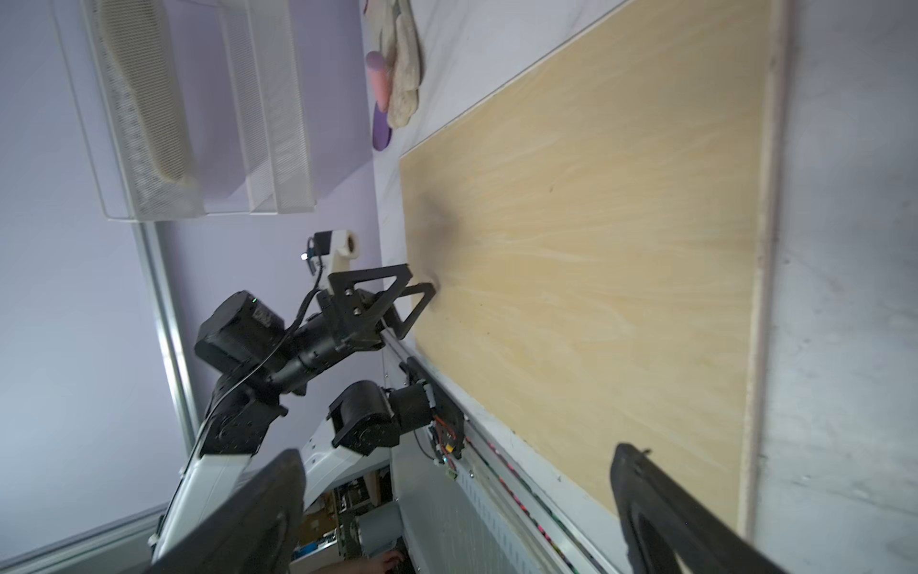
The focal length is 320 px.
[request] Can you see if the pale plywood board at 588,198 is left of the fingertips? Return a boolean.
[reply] False
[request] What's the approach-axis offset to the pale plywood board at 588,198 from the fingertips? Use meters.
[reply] 0.158 meters.
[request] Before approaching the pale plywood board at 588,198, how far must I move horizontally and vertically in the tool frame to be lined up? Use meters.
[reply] 0.090 meters to the right, 0.036 meters up.
